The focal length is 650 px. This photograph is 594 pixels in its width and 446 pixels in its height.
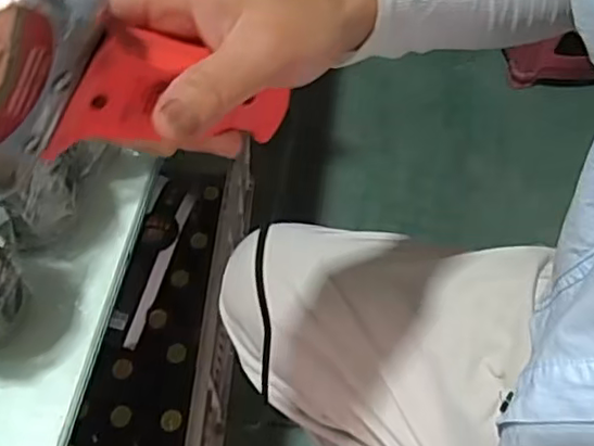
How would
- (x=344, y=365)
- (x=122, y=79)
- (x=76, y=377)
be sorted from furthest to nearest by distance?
(x=344, y=365) → (x=76, y=377) → (x=122, y=79)

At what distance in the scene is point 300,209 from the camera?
1230 mm

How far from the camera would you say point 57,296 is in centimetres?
48.3

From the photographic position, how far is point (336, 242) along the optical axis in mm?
561

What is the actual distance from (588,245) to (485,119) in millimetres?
880

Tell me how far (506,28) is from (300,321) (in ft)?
0.945

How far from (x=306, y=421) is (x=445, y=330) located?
0.178 meters

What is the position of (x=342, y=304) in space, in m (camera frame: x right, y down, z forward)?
(0.037, 0.061, 0.528)

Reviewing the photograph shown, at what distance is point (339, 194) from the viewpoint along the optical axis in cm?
122.8

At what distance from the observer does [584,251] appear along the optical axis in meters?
0.353

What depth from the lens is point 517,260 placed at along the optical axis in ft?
1.697

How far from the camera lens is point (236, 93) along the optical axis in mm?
229

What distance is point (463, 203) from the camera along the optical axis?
1.210m

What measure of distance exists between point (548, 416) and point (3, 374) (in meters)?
0.338

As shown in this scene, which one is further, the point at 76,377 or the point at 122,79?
the point at 76,377

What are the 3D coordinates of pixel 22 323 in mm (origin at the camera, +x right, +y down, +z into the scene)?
(-187, 65, 472)

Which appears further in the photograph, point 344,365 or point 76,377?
point 344,365

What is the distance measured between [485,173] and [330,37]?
39.64 inches

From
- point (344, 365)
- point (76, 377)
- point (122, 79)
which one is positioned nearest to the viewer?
point (122, 79)

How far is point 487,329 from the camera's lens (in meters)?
0.488

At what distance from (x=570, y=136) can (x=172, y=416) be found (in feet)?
2.706

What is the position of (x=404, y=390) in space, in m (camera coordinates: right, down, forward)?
(0.082, 0.121, 0.512)
